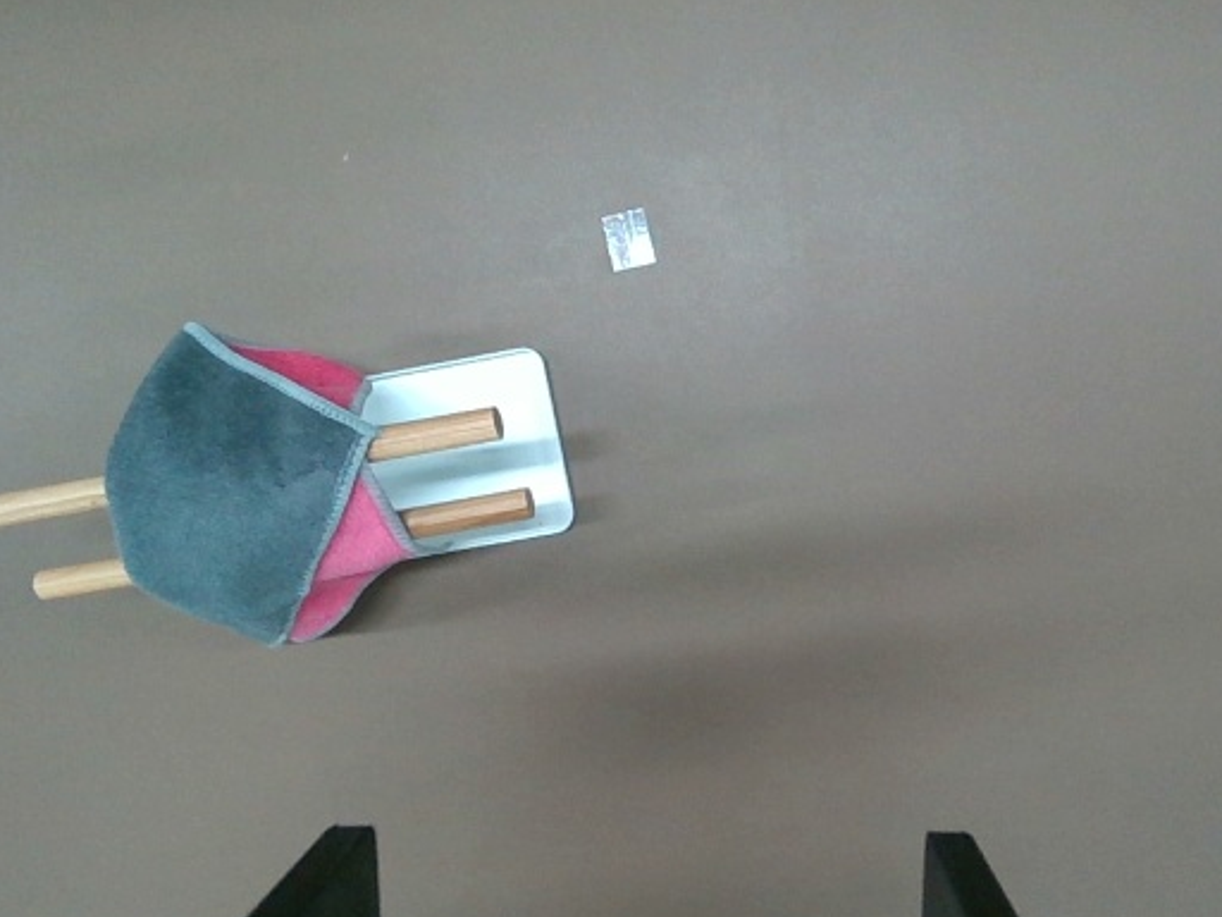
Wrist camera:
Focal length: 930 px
The true width of the grey cloth at (232, 464) is 0.104 m.
The real-world distance between the grey cloth at (232, 464) and the small white tray at (507, 380) is approximately 0.159 m.
